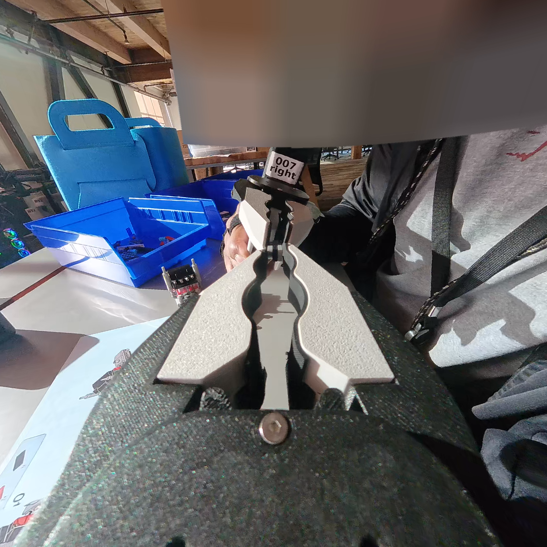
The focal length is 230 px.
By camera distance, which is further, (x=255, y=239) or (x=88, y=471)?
(x=255, y=239)

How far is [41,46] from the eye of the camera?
4.195 metres

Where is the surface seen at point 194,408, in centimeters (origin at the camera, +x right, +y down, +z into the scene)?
(-2.1, 3.6, 6.1)

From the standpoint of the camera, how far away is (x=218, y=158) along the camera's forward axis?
1.649 m

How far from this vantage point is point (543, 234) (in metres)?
0.164

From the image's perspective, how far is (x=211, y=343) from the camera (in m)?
0.074

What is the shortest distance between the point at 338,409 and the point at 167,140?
828 mm

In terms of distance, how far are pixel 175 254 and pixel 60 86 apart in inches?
267.71

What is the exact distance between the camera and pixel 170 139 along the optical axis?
0.710 m

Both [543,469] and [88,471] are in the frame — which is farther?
[543,469]

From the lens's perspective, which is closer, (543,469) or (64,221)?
(543,469)

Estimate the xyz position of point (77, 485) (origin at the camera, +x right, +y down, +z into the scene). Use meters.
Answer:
(-0.039, 0.042, 0.046)

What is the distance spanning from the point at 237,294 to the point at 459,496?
0.078 m

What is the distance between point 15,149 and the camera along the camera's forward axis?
3.677 metres

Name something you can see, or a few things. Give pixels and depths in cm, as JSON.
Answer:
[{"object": "white counter", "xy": [74, 296], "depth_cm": 40.0}]

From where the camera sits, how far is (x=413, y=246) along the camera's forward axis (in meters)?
0.285

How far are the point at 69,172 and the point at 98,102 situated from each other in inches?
8.45

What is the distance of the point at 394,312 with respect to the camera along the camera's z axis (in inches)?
12.68
